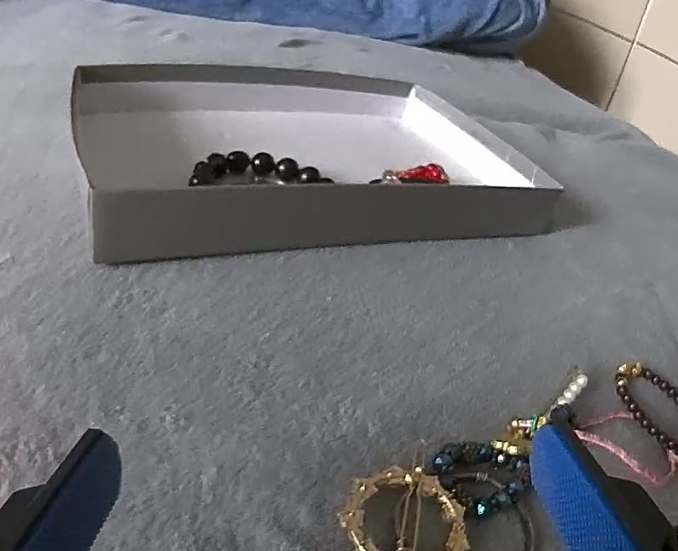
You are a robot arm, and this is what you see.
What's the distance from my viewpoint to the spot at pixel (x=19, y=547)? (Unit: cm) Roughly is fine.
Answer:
roughly 6cm
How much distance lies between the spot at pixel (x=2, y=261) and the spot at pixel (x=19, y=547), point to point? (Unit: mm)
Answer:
roughly 173mm
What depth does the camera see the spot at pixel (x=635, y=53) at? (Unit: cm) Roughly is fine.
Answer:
roughly 136cm
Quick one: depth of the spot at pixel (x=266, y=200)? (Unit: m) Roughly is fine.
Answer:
roughly 0.23m
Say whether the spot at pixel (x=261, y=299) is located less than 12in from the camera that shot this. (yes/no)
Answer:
yes
